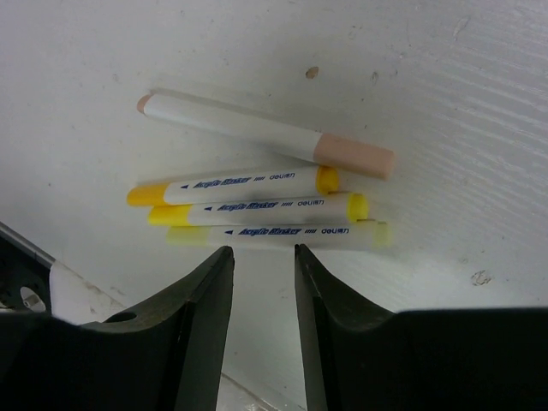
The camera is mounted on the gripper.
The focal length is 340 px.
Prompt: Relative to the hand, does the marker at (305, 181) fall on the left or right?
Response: Right.

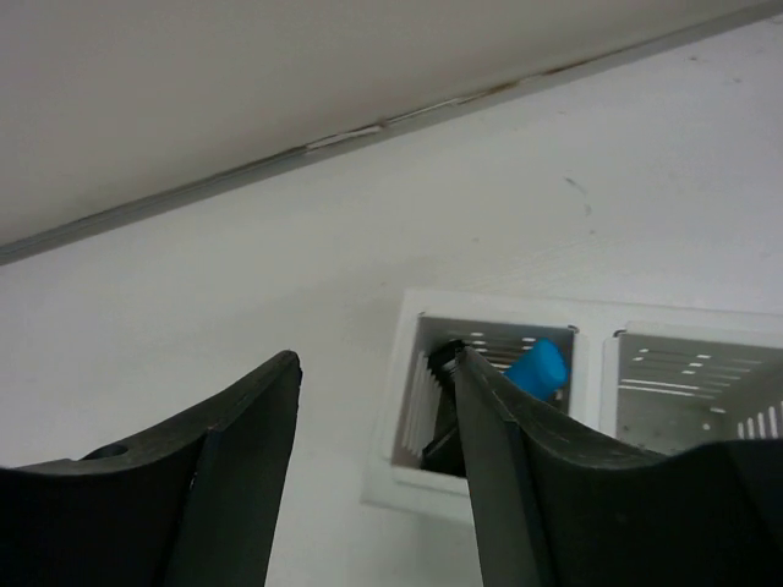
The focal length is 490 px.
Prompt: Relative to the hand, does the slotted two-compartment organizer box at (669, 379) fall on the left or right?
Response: Right.

